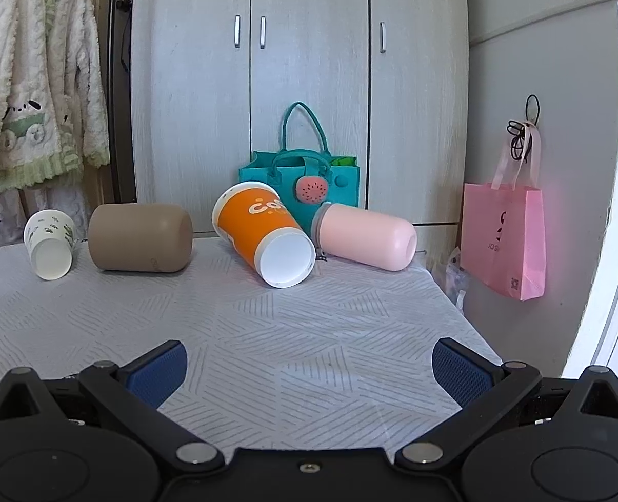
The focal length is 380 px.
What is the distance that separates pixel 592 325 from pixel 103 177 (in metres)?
1.47

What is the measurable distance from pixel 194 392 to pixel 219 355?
4.3 centimetres

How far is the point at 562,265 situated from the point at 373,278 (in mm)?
606

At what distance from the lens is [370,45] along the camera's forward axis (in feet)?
3.34

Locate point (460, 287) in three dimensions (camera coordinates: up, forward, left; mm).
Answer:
(-118, 1167, -490)

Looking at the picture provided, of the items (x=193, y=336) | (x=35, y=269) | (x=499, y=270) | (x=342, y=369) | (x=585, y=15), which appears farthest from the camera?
(x=499, y=270)

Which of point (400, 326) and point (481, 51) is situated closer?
point (400, 326)

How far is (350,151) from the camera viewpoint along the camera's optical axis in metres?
1.12

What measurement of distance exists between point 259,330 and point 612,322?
812mm

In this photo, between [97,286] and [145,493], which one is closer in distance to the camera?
[145,493]

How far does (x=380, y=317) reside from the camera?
326 mm

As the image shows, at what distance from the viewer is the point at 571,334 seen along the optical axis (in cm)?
69.4

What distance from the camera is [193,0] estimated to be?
0.90 metres

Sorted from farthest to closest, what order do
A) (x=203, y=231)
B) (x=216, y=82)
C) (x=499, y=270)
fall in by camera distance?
(x=203, y=231) → (x=216, y=82) → (x=499, y=270)

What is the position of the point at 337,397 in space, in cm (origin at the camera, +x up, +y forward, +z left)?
(-9.2, 22.8, -1.8)

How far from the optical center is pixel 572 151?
68.7cm

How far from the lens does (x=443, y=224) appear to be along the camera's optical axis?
49.39 inches

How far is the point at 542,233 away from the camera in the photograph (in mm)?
771

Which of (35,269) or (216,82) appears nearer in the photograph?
(35,269)

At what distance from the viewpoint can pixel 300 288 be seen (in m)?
0.38

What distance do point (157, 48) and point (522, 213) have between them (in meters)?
1.06

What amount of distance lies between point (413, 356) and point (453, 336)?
0.05m

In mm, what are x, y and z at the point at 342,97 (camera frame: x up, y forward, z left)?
(452, 1061, -98)
